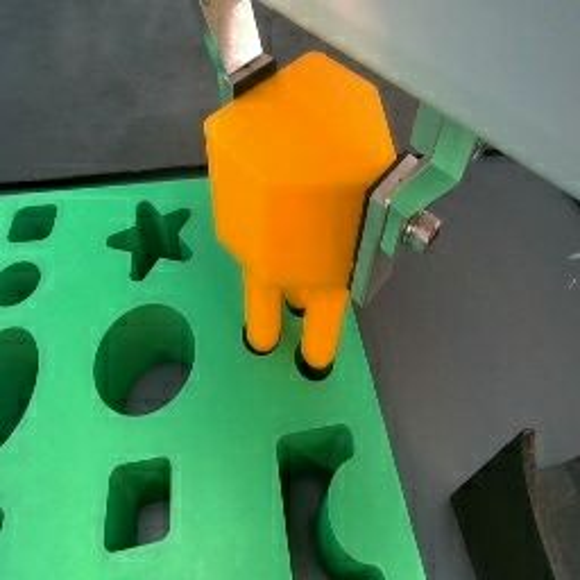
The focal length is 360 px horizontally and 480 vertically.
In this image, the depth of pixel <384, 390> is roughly 24.8 centimeters.
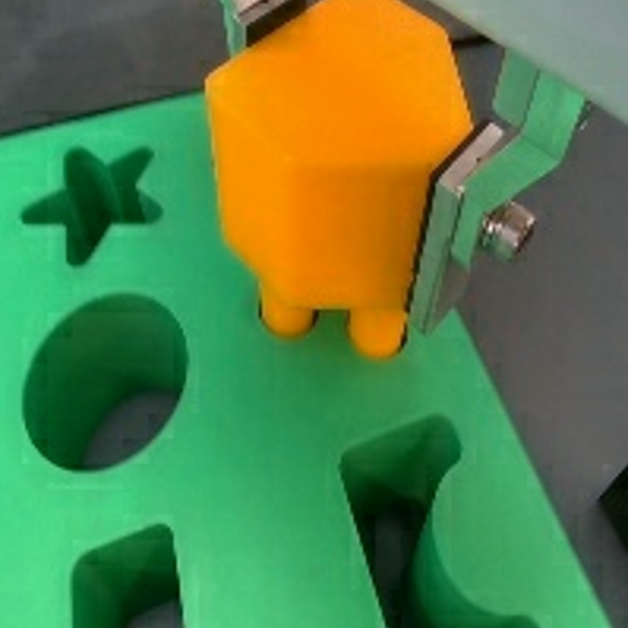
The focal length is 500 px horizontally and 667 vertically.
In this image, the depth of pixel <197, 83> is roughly 31.8 centimeters.
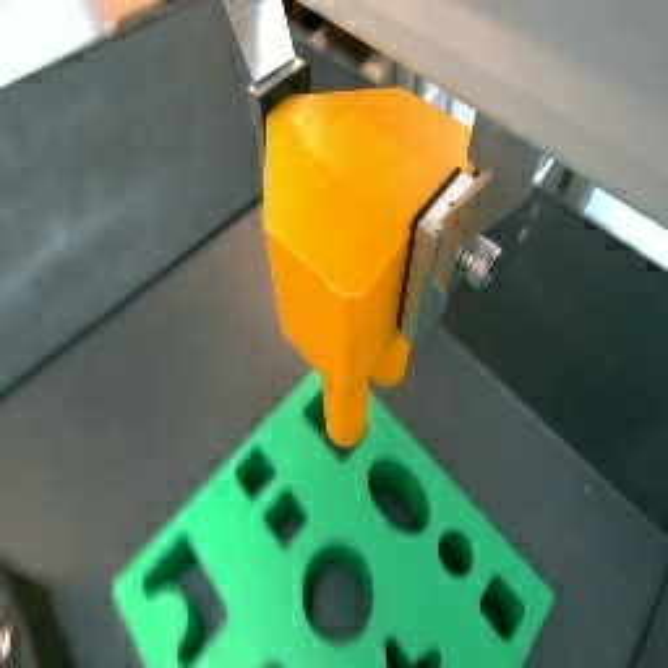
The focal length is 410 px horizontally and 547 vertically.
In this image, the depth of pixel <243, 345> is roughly 46.2 centimeters.
